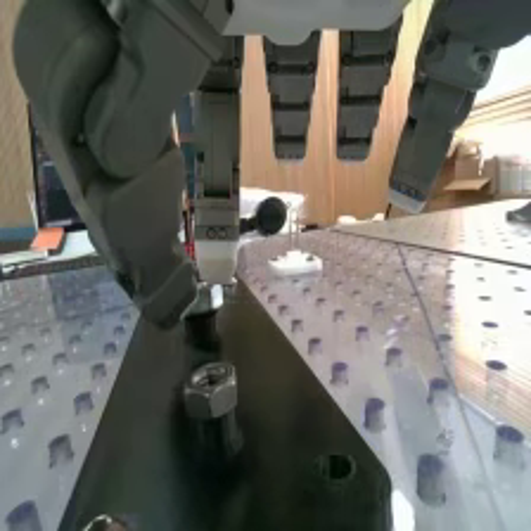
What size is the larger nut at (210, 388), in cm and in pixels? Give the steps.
Real span ≈ 1.3 cm
Opposite edges: (210, 363), (210, 418)
Apparent span = 418 - 363 = 55 px
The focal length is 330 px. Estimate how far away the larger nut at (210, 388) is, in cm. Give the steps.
Depth = focal length * real span / apparent span = 330 * 1.3 / 55 = 7.8 cm
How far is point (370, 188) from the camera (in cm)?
310.3
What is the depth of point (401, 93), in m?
3.094
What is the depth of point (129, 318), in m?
0.220
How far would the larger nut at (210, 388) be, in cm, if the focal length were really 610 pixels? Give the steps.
Depth = focal length * real span / apparent span = 610 * 1.3 / 55 = 14.4 cm
